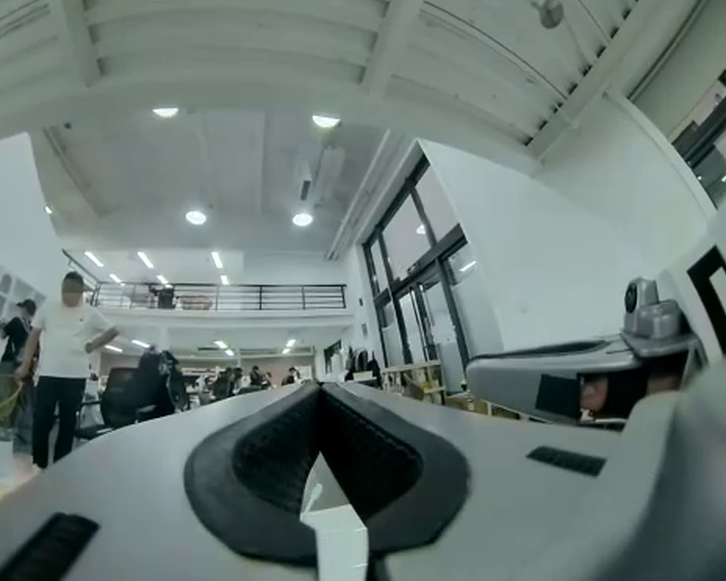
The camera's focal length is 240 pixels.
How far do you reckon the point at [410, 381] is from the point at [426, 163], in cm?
378.0cm
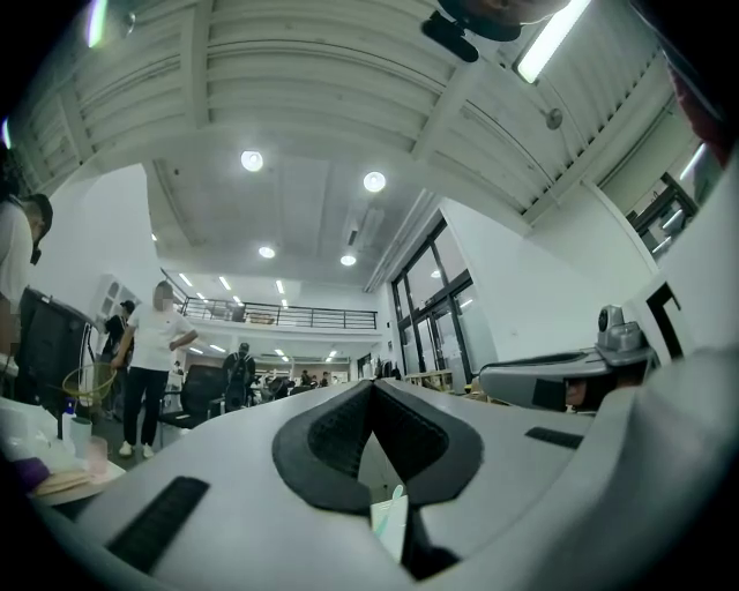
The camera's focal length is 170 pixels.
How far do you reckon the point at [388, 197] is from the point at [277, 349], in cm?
635.6cm
